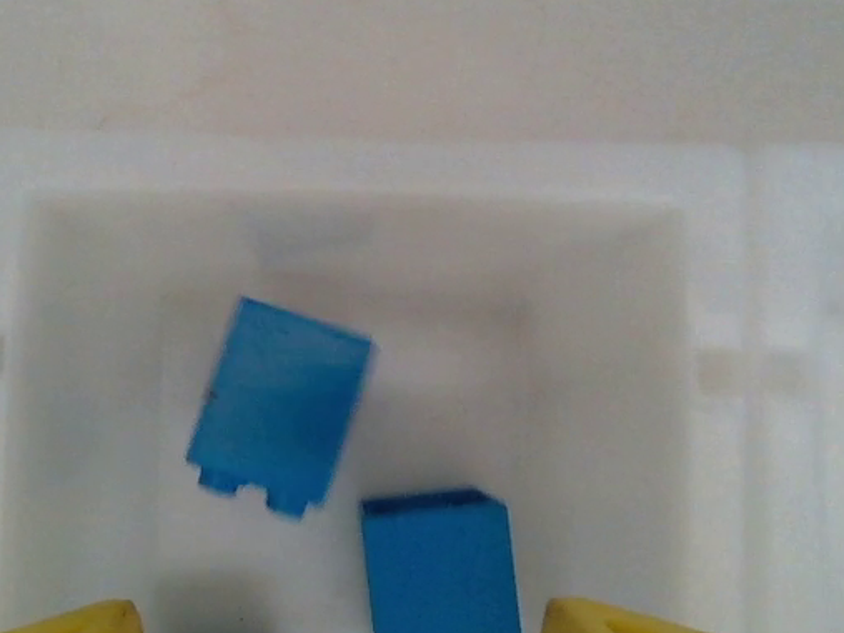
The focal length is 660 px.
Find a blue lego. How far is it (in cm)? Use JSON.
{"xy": [438, 545], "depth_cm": 14.0}
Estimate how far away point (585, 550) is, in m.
0.130
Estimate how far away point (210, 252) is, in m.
0.132
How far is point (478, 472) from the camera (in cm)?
17.0
